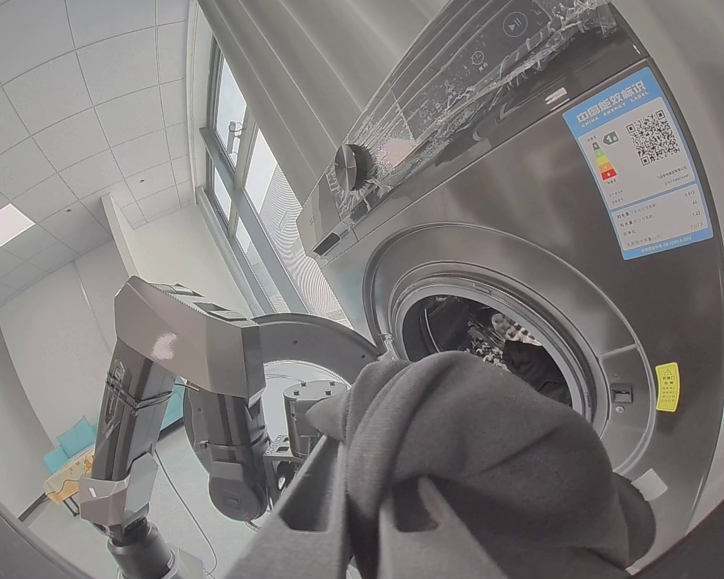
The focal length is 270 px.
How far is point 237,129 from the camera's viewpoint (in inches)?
75.92

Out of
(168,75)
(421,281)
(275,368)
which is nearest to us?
(421,281)

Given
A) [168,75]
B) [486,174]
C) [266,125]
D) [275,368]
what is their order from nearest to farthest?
[486,174] < [275,368] < [266,125] < [168,75]

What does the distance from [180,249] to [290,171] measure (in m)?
3.050

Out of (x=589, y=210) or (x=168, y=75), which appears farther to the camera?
(x=168, y=75)

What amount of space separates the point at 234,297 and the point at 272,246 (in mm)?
1314

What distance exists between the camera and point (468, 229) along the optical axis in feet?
0.814

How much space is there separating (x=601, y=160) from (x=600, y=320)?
130mm

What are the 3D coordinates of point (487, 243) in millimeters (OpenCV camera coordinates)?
(119, -43, 240)

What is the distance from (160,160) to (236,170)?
1.111m

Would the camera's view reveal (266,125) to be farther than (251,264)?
No

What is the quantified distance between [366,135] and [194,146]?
3392 millimetres

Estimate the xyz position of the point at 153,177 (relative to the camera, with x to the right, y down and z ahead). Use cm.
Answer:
(-251.5, -133.4, 262.4)

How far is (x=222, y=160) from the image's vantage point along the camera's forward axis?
248.9 cm

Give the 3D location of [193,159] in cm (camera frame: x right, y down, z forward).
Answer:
(-206.6, -158.8, 280.2)

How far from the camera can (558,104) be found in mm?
131

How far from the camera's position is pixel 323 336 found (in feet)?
1.609

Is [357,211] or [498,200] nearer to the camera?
[498,200]

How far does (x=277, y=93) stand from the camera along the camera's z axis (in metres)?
0.965

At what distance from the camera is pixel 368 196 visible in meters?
0.324

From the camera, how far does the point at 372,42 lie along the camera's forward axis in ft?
2.028

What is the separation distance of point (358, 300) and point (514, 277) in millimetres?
318

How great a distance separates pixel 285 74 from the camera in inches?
35.47
